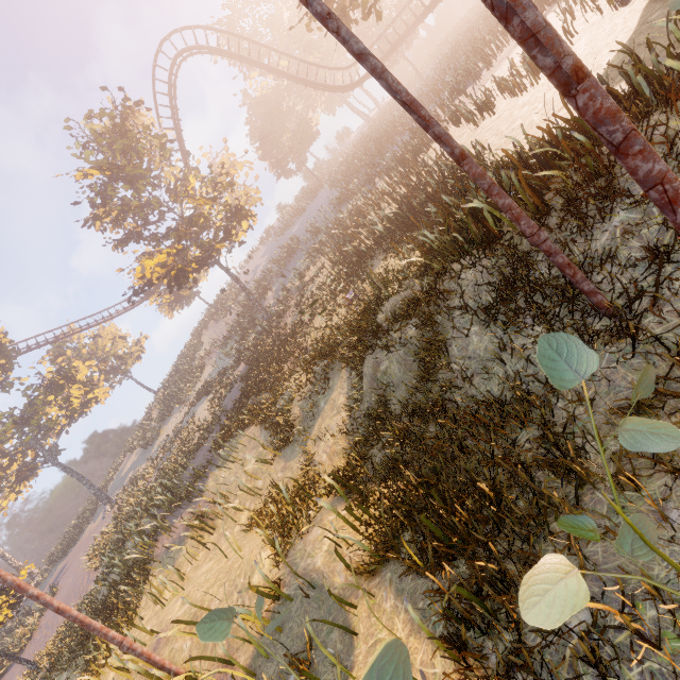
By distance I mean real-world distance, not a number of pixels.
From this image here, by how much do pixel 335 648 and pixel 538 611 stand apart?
495 cm

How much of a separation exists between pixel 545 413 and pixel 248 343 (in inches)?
975

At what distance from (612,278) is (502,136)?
11.0 metres

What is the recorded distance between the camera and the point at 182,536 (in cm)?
1366

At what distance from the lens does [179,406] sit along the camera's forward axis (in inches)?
1449

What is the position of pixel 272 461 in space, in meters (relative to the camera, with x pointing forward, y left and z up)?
(12.55, 2.49, -4.49)

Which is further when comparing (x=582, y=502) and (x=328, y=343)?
(x=328, y=343)

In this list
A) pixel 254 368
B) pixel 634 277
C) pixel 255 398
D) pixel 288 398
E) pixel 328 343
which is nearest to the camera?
pixel 634 277

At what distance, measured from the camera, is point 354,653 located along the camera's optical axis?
459cm

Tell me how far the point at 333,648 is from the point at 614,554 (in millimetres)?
4124

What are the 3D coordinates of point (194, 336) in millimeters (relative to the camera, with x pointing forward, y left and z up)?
(50312, 21461, 550)

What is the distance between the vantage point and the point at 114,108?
20.0m

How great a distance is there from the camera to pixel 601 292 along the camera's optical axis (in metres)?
4.80

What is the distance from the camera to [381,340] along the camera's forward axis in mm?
8281

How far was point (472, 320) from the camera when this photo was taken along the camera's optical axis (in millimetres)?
6000

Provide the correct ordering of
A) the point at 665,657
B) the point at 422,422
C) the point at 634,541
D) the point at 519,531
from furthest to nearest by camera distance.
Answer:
the point at 422,422, the point at 519,531, the point at 665,657, the point at 634,541

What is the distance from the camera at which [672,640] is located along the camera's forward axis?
242 cm

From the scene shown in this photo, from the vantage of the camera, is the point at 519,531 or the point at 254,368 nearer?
the point at 519,531

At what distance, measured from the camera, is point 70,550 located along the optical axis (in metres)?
35.1

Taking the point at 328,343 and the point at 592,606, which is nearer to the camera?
the point at 592,606

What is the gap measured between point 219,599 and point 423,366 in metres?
6.93

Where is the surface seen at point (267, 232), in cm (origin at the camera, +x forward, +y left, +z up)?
(6266, 1341, 1987)

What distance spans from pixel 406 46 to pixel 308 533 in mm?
53706
